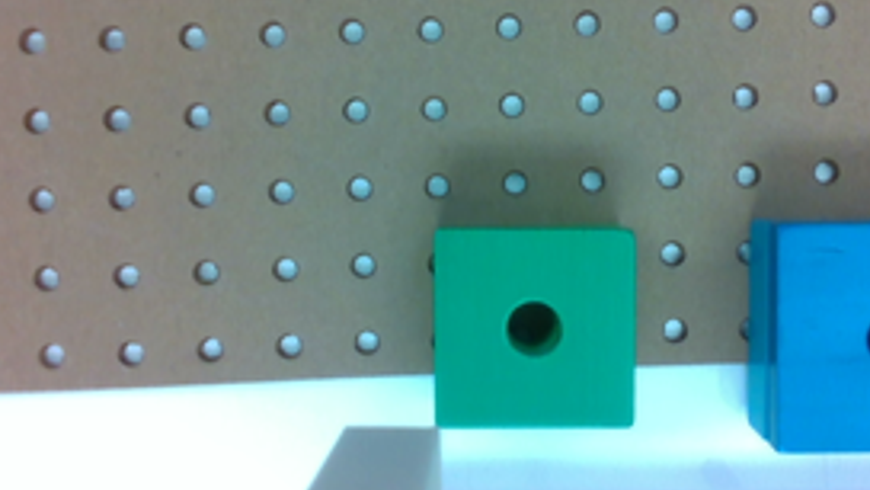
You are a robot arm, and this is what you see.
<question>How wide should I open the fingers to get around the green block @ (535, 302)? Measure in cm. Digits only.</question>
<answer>5.7</answer>
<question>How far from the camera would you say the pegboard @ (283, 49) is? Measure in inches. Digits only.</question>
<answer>12.1</answer>
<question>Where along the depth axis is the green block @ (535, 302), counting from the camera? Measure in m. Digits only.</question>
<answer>0.307</answer>
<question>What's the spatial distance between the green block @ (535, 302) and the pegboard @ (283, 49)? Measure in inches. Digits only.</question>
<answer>4.4</answer>
